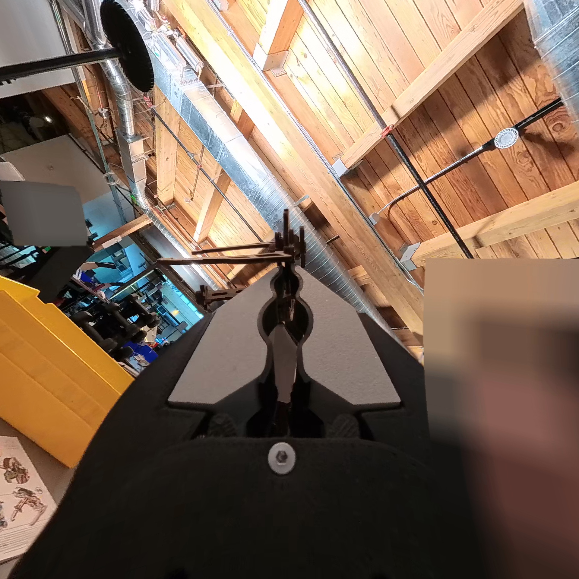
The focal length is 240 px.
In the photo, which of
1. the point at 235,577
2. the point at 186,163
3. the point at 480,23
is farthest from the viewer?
the point at 186,163

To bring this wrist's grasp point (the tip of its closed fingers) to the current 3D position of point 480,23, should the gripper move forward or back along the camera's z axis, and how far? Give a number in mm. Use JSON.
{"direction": "forward", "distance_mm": 1217}

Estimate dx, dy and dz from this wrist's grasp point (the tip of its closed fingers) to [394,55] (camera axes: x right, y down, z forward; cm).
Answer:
(82.3, -181.9, 174.9)

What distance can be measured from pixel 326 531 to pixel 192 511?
0.077 feet

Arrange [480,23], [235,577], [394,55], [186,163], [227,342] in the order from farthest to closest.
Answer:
[186,163], [394,55], [480,23], [227,342], [235,577]

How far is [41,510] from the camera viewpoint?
25.3 centimetres

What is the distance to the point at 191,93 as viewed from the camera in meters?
2.434

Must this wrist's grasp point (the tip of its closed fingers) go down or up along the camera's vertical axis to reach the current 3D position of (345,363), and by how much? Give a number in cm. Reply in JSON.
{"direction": "down", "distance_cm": 3.7}

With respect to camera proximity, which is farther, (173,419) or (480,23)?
(480,23)

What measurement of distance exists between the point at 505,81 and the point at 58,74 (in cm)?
620.6

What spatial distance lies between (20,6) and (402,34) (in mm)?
4907

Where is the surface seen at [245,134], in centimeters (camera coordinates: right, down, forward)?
(-58.1, -204.5, 319.5)

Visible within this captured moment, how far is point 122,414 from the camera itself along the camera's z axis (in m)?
0.062

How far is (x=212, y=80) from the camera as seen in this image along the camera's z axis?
307.5 cm

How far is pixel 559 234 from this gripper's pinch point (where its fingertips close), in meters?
2.868

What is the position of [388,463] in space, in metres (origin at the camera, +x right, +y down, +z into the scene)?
(0.020, 0.035, 0.049)

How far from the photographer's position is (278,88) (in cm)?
244.4

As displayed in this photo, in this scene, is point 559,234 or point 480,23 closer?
point 480,23

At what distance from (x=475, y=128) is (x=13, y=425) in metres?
2.780

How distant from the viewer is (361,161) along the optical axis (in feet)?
8.457

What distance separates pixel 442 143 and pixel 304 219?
138.3 centimetres

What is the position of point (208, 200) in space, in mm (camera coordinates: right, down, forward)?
(-1462, -1609, 4371)

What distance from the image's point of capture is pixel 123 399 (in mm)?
66

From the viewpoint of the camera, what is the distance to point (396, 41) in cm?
184.6

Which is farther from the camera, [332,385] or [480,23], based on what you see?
[480,23]

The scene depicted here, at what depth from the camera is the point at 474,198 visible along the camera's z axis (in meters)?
2.176

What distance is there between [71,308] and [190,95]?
4516mm
